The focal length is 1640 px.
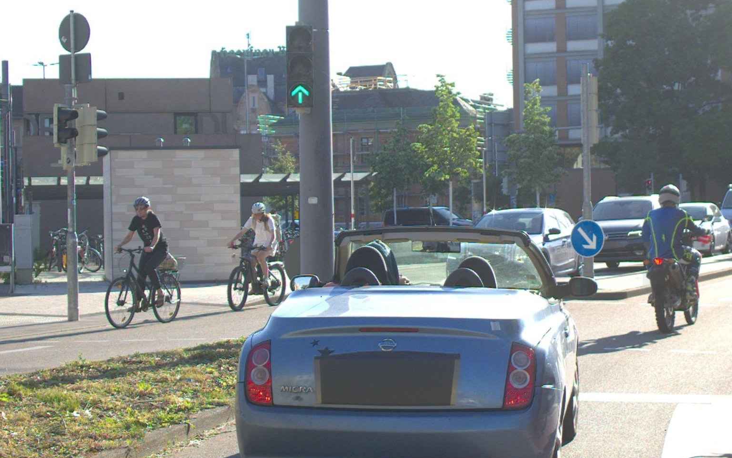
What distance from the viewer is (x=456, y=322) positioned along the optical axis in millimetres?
7824

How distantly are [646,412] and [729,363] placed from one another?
398cm

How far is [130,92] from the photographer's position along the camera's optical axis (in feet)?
235

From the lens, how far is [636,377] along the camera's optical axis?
14720mm

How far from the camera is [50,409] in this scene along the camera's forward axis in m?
11.0

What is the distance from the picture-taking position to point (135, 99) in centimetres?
7172

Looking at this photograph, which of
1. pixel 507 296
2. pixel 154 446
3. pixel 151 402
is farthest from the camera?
pixel 151 402

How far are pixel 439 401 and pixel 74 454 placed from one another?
8.61 feet

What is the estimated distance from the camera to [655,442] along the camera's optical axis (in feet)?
35.4

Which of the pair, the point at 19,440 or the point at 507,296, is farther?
the point at 19,440

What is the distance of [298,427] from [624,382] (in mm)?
7023

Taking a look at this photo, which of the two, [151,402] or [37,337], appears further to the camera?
[37,337]

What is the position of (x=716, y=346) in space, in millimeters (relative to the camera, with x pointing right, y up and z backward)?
(3804, -1267, -17730)

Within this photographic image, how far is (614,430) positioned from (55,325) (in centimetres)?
1326

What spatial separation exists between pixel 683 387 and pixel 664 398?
86cm

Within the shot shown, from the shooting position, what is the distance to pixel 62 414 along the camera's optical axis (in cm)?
1076

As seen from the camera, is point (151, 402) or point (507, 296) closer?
point (507, 296)

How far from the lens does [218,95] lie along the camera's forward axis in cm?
7240

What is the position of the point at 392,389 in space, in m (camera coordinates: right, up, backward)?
(0.12, -0.76, -7.80)

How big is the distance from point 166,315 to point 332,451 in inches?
693

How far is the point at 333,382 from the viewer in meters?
7.78

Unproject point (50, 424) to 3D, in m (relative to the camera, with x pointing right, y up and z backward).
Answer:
(-2.00, -1.23, -10.41)

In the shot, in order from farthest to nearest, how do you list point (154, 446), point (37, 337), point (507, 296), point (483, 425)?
1. point (37, 337)
2. point (154, 446)
3. point (507, 296)
4. point (483, 425)
